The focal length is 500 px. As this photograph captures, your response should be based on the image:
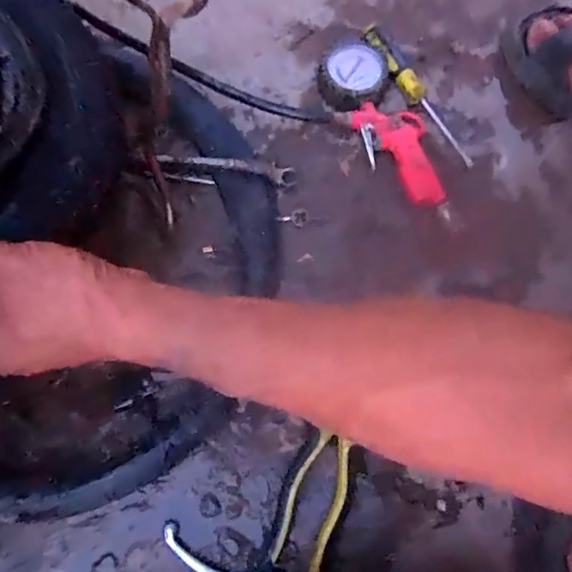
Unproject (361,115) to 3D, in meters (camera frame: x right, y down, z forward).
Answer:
(0.077, -0.174, 0.516)

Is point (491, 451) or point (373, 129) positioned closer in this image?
point (491, 451)

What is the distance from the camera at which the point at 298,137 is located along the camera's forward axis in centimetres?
52.8

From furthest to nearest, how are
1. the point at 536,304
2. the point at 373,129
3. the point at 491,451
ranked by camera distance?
the point at 373,129 > the point at 536,304 > the point at 491,451

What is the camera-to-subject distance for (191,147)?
0.508 meters

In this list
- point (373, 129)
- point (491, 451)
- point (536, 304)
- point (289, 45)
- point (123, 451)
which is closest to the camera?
point (491, 451)

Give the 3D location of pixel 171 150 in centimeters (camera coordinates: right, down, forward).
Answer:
(-11.4, -13.4, 50.4)

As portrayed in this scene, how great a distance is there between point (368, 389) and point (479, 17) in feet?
1.807

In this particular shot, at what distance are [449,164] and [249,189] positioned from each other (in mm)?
210

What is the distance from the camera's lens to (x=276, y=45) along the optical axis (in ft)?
1.878

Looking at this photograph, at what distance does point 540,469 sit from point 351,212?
1.096 ft

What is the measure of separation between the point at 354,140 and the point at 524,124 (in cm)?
18.6

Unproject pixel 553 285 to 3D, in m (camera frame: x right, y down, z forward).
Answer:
(0.253, 0.000, 0.466)

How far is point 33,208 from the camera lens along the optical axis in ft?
1.538

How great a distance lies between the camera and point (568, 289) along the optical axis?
1.512 ft

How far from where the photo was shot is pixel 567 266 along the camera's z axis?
46.6cm

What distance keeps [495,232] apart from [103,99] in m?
0.399

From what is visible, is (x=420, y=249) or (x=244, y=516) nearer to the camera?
(x=244, y=516)

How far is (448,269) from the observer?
0.488 m

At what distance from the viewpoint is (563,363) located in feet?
0.679

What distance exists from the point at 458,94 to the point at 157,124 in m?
0.326

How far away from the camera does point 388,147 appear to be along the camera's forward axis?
51.1cm

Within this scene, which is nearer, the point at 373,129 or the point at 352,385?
the point at 352,385
